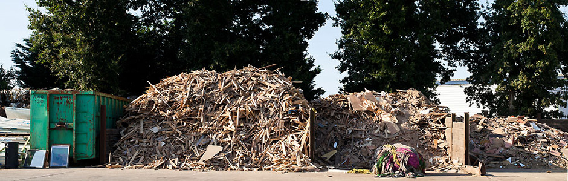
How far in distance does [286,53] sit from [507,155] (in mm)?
12219

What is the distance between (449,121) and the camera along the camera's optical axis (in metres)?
14.1

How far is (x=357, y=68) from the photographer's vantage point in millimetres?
27469

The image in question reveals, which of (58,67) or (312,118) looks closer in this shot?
(312,118)

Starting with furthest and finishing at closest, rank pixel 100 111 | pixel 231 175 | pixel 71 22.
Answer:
pixel 71 22, pixel 100 111, pixel 231 175

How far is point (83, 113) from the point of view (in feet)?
43.3

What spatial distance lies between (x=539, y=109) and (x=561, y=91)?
2.21 meters

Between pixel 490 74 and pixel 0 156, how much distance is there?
24.4m

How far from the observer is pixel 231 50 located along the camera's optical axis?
76.3ft

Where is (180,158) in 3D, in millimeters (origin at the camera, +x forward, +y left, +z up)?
(13242, 2872, -1892)

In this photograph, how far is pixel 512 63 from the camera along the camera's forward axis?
86.5 ft

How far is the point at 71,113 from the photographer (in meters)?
13.1

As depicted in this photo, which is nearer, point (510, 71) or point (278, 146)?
point (278, 146)

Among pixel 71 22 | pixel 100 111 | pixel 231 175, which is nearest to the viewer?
pixel 231 175

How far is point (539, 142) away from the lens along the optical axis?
15.4m

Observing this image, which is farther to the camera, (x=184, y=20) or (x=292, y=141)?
(x=184, y=20)

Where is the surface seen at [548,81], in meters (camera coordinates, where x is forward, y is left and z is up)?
(26.16, -14.47, 0.50)

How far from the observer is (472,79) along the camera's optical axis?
30078 millimetres

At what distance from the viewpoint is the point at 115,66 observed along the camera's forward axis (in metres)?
23.4

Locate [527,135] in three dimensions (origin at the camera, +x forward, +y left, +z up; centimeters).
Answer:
(1556, -792, -146)

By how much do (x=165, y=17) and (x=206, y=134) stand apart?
16.8 m

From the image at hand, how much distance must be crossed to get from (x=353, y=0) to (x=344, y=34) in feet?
6.66

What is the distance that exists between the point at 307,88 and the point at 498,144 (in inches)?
453
